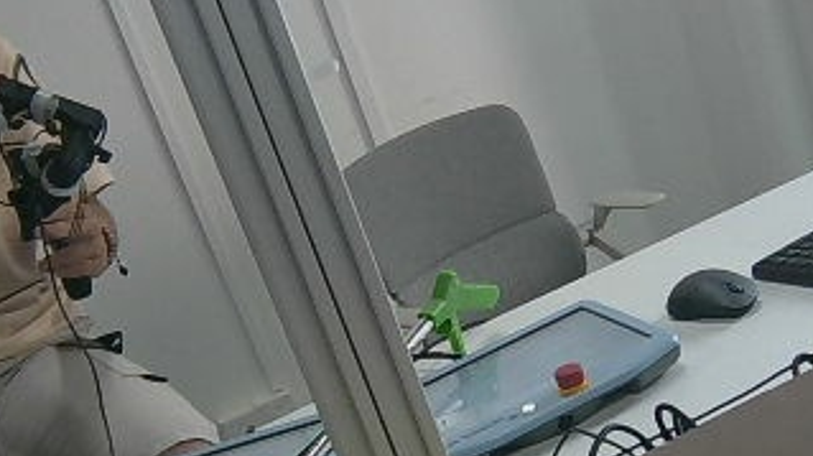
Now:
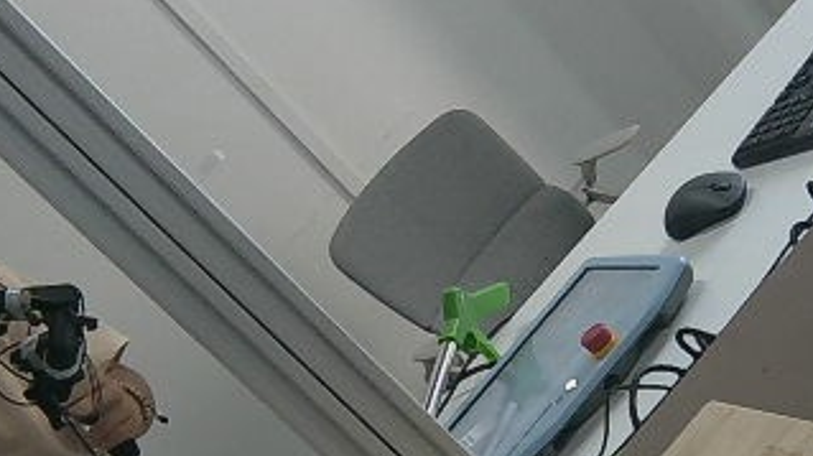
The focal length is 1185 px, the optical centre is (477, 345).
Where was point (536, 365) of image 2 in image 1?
[496, 376]
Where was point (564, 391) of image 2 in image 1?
[520, 411]
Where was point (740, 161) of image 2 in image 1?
[759, 272]
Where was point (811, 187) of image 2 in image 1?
out of view
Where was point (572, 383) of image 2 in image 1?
[530, 407]
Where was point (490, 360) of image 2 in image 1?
[455, 352]
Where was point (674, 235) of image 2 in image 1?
[672, 312]
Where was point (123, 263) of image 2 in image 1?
[207, 124]
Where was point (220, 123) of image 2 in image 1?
hidden
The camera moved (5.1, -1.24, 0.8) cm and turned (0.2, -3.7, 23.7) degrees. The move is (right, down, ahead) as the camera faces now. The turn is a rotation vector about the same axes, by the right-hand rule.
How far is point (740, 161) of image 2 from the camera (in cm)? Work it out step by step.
Match in image 1: (759, 272)
Lens distortion: small
Corrected for the turn = (759, 272) rotated by (-0.2, 3.7, -23.7) degrees = (785, 150)
Shift in x = 785 − 740 = 45 px
Pixels from centre = 785 − 477 = 308 px
Depth = (focal length × move right − pixels from centre × move ahead) ÷ shift = (1185 × 5.1 − 308 × 0.8) ÷ 45 = (6043.5 − 246.4) ÷ 45 = 5797.1 ÷ 45 = 128.8 cm
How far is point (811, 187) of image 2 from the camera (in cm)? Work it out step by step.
Match in image 1: out of view, so can't triangulate
Depth by eye ≈ 90.7 cm
